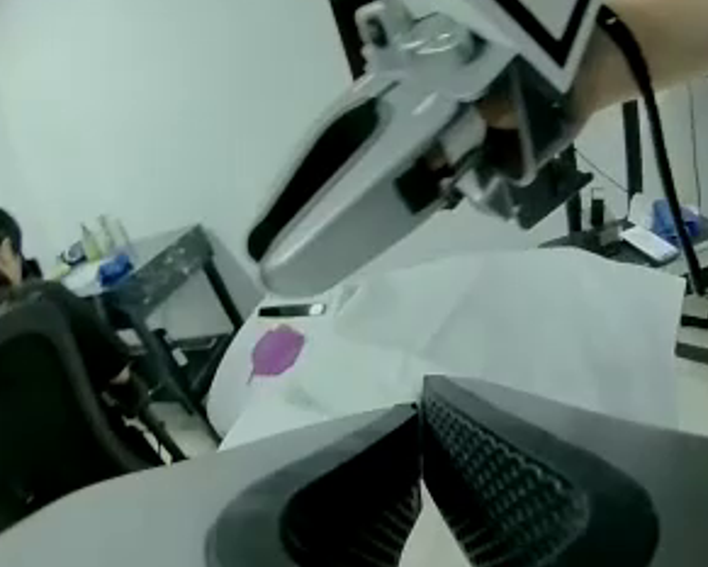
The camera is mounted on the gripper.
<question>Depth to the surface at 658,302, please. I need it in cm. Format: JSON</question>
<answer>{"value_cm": 36.9}</answer>
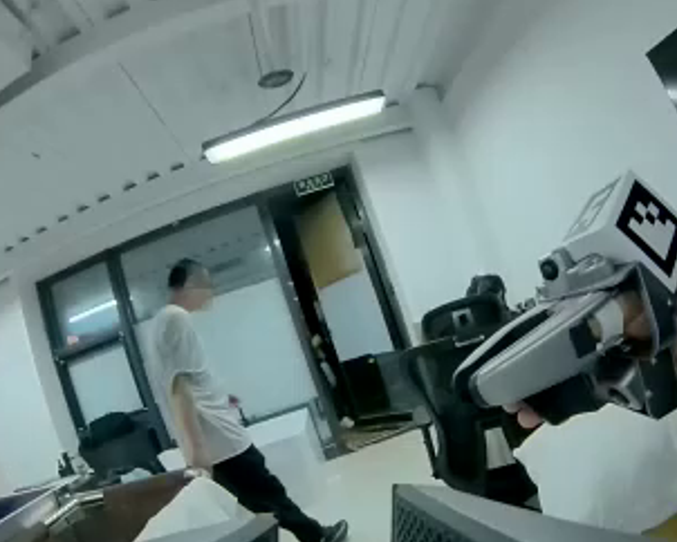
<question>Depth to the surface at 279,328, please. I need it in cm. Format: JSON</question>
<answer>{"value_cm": 304.1}</answer>
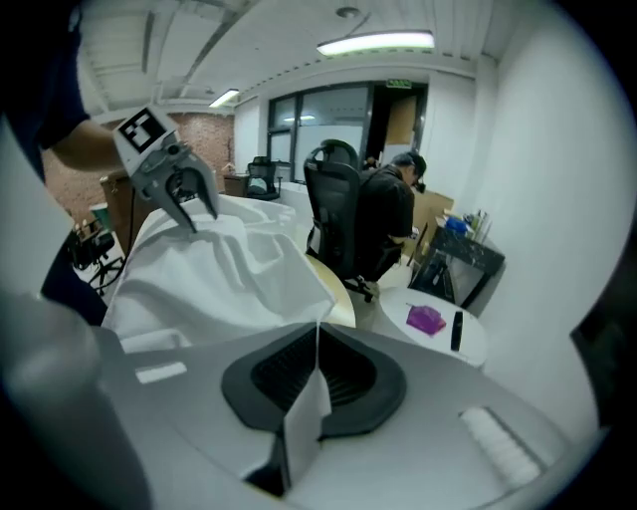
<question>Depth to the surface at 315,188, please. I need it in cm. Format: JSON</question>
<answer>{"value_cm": 87.6}</answer>
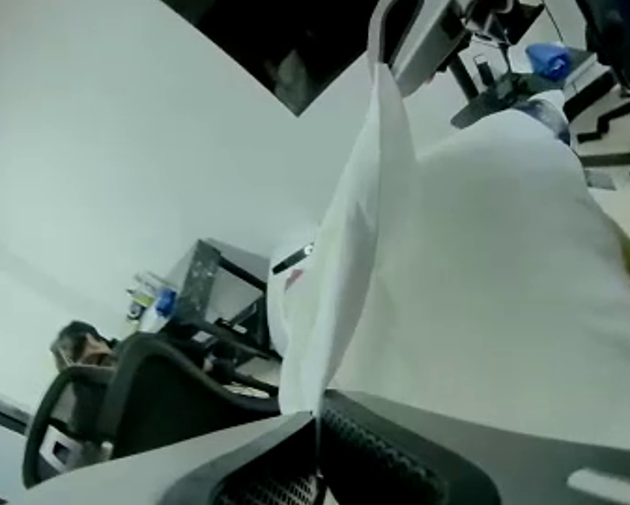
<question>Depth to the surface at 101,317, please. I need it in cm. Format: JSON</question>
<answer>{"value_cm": 171.5}</answer>
